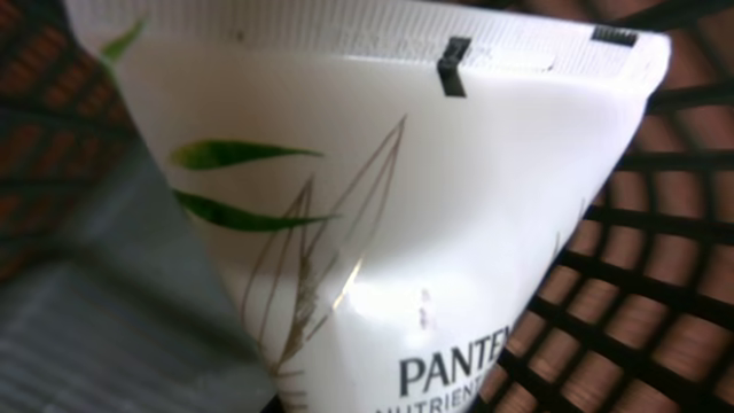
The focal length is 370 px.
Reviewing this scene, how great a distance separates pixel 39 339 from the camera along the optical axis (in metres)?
0.24

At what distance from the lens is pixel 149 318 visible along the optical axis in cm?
26.4

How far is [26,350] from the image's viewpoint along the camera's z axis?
9.55 inches

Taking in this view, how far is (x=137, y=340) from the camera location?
0.26 meters

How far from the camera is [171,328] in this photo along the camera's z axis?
270mm

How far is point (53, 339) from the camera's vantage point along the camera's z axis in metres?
0.25

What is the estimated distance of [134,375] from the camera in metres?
0.26

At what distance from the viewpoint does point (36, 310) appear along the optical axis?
24.1 cm
